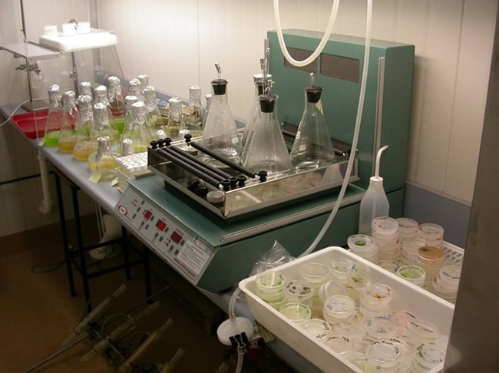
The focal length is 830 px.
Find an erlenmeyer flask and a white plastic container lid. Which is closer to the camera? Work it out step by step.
Erlenmeyer flask: pixel (253, 113), depth ≈ 200.8 cm
White plastic container lid: pixel (338, 308), depth ≈ 159.4 cm
Comparison: 159.4 < 200.8
Answer: white plastic container lid
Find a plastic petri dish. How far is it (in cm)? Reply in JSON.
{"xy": [383, 354], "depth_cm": 148.1}
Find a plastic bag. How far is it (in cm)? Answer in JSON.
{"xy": [272, 259], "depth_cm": 177.8}
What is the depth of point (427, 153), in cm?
195.9
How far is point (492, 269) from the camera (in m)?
1.152
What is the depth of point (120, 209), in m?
2.008
